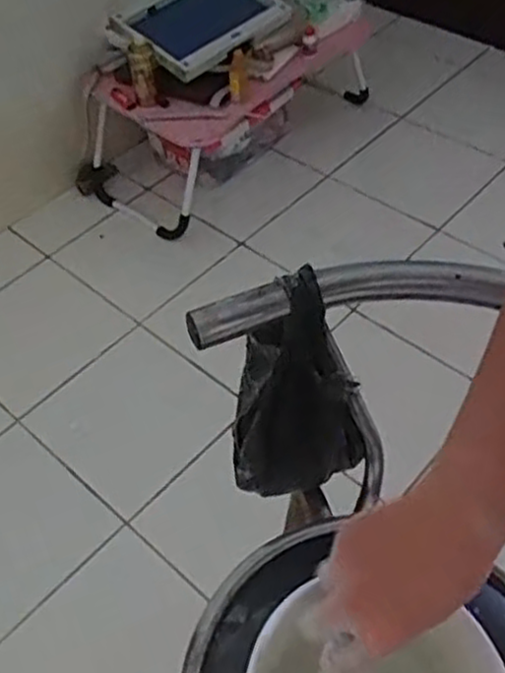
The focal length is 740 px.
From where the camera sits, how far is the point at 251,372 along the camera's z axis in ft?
2.236

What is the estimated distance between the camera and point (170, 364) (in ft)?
5.001

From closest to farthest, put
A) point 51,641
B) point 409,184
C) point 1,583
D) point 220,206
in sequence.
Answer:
point 51,641, point 1,583, point 220,206, point 409,184

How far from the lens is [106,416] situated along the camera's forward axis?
1.468m

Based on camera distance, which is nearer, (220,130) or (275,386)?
(275,386)

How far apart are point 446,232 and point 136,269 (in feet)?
2.405

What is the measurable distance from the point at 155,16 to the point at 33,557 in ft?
3.938

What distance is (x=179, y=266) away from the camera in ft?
5.338

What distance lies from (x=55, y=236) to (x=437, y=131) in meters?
1.108

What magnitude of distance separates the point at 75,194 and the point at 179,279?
1.523ft

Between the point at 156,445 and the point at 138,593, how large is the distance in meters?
0.392

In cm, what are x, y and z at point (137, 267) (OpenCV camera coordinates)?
(-25.5, -15.3, 162.4)

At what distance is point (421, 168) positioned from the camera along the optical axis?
2.059 meters

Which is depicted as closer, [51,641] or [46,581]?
[51,641]

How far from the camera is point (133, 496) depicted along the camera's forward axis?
59.65 inches

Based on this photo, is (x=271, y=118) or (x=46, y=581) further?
(x=271, y=118)

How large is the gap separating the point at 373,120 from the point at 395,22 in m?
0.337

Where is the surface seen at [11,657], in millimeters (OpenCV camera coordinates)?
(-362, 481, 1116)

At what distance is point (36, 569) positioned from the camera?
147.1cm

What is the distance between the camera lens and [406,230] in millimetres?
1959

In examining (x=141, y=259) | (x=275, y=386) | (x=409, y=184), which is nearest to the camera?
(x=275, y=386)

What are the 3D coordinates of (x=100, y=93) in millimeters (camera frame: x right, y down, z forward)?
(-359, -574, 1721)

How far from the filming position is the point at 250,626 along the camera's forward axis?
0.647m
